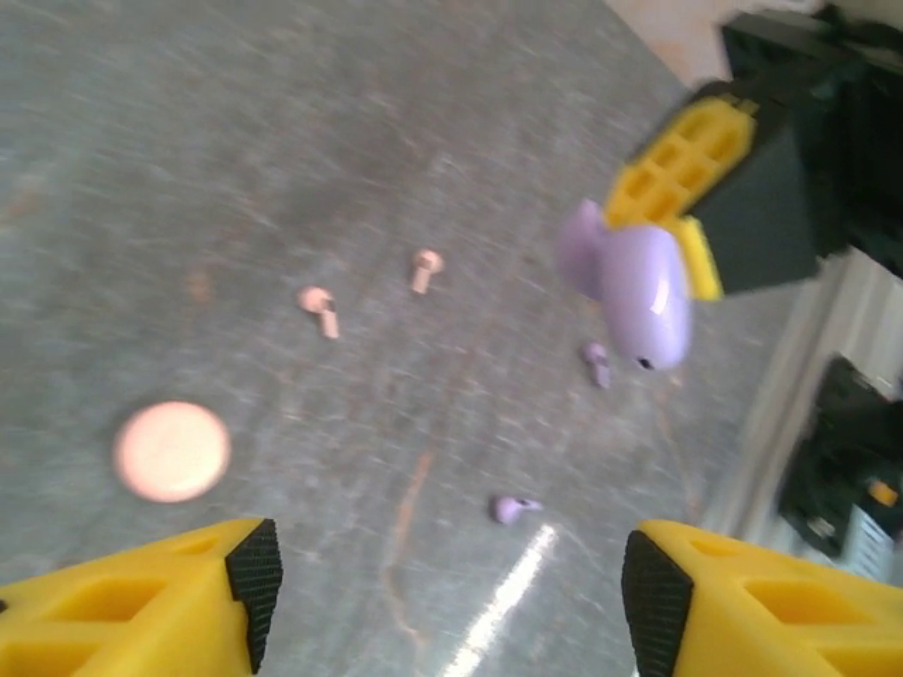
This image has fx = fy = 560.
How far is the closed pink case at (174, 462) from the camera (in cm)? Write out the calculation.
Real span ≈ 4.9 cm
Endpoints: (160, 404), (184, 500)
Apparent span = √((184 − 160)² + (500 − 404)²) = 99 px
Depth = focal length × real span ÷ apparent span = 560 × 4.9 ÷ 99 = 27.7 cm
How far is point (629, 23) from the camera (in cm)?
66.6
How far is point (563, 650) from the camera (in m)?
0.33
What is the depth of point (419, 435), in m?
0.34
